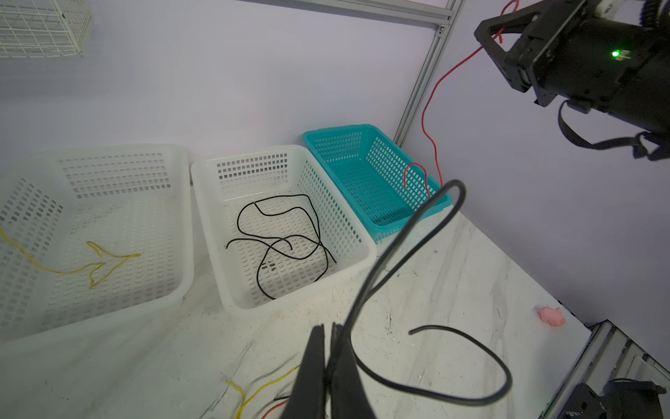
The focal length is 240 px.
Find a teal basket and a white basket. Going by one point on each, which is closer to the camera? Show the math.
Teal basket: pixel (364, 162), depth ≈ 78.1 cm
White basket: pixel (233, 181), depth ≈ 55.1 cm
Compare the depths: 55.1 < 78.1
Closer to the camera: white basket
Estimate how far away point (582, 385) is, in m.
0.43
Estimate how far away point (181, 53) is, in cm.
43.4
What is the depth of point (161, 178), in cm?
52.5
